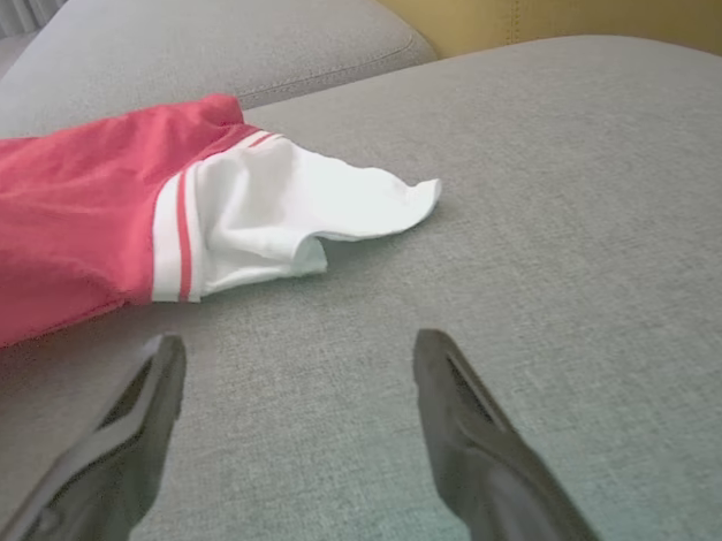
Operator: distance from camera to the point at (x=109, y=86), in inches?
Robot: approximately 22.7 in
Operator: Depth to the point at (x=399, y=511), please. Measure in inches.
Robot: approximately 5.7 in
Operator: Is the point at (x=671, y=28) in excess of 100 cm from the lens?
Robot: no
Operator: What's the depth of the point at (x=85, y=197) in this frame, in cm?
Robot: approximately 24.4 cm
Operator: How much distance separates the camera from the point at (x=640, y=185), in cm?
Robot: approximately 24.6 cm
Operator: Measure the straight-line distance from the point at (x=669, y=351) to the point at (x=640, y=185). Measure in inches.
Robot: approximately 3.7 in
